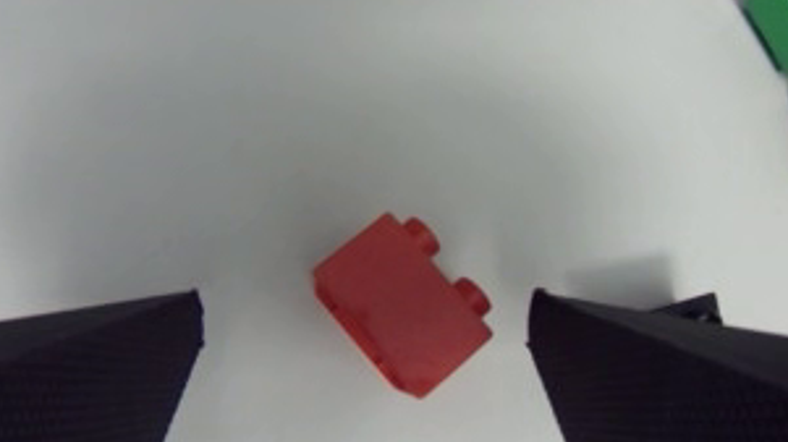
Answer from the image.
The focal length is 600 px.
> Quick check: width of the red brick seen at 404,302?
About 2.1 cm
> Estimate the actual length of the red brick seen at 404,302.
About 3.1 cm
